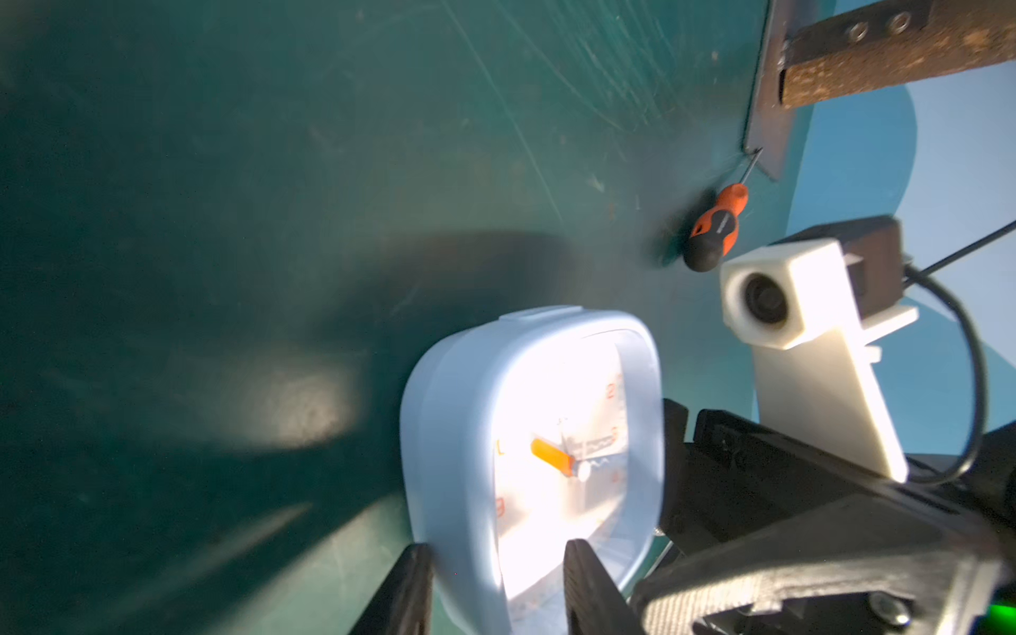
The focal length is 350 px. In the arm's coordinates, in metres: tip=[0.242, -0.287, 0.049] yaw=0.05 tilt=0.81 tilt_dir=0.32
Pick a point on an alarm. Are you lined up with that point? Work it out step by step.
Alarm: at (488, 380)
Where the gripper would land, going straight down: (424, 479)
Offset right in the picture ≈ -0.003 m
Offset up in the picture ≈ 0.044 m
Picture right, in the arm's axes = (cos(yaw), sin(yaw)) = (cos(0.05), sin(0.05)) = (0.999, 0.050)
Picture up, in the arm's axes = (-sin(yaw), cos(yaw)) = (-0.050, 0.999)
Move = offset right * picture right + offset up * picture up = -0.003 * (0.999, 0.050) + 0.044 * (-0.050, 0.999) = (-0.005, 0.044) m
Goal = tip + move = (0.242, -0.287) + (-0.005, 0.044) = (0.237, -0.243) m
Distance to move = sqrt((-0.005)^2 + 0.044^2) = 0.044 m
Lined up (within 0.02 m)? 0.044 >= 0.02, so no
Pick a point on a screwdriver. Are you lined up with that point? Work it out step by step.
Screwdriver: at (714, 234)
Where the gripper would land, going straight down: (424, 479)
Offset right in the picture ≈ 0.200 m
Offset up in the picture ≈ 0.074 m
Picture right, in the arm's axes = (cos(yaw), sin(yaw)) = (cos(0.05), sin(0.05)) = (0.999, 0.050)
Picture up, in the arm's axes = (-sin(yaw), cos(yaw)) = (-0.050, 0.999)
Move = offset right * picture right + offset up * picture up = 0.200 * (0.999, 0.050) + 0.074 * (-0.050, 0.999) = (0.196, 0.084) m
Goal = tip + move = (0.242, -0.287) + (0.196, 0.084) = (0.438, -0.203) m
Distance to move = sqrt(0.196^2 + 0.084^2) = 0.213 m
Lined up (within 0.02 m)? 0.213 >= 0.02, so no
